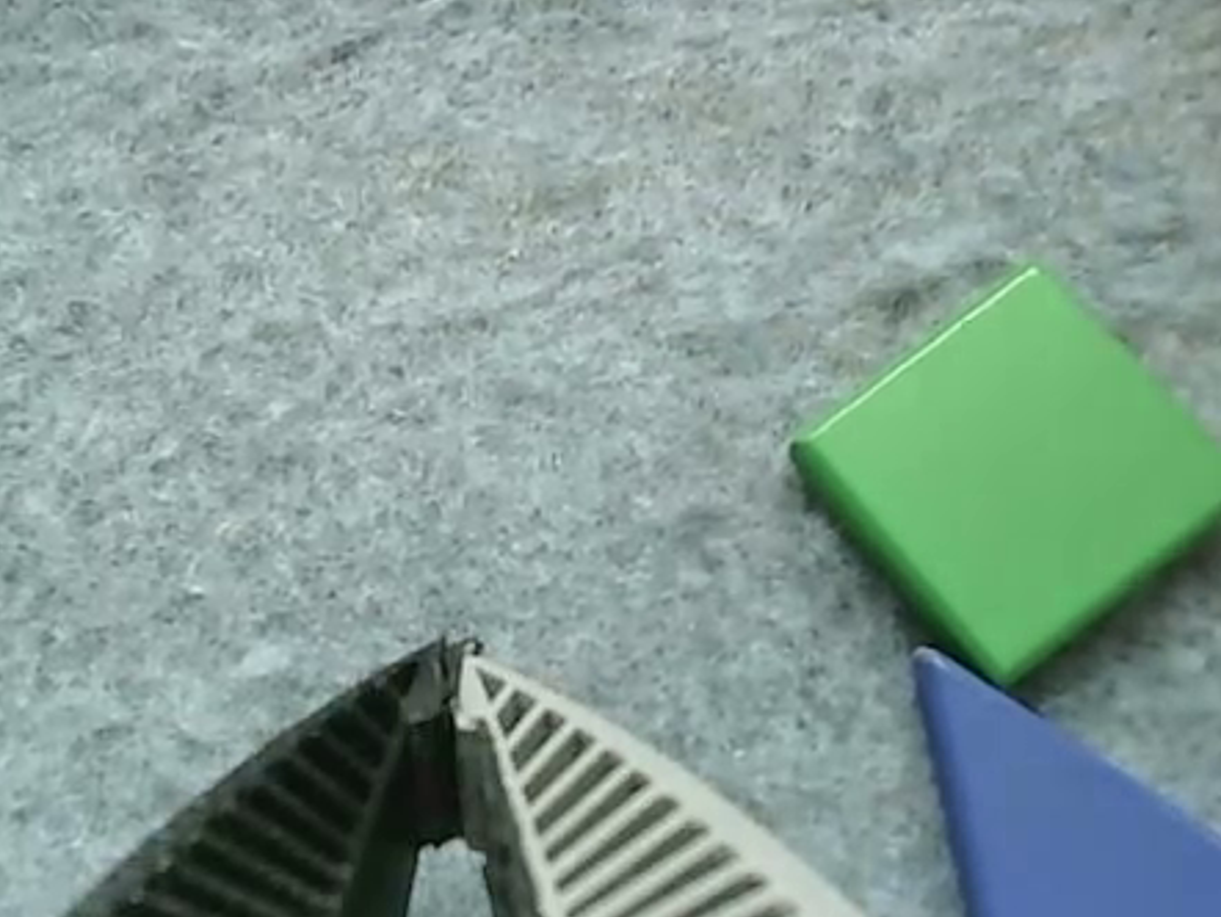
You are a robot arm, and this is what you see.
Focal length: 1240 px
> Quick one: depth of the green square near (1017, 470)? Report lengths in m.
Measured from the camera, the green square near (1017, 470) is 0.135 m away.
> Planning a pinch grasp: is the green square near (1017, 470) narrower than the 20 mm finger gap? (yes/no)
No
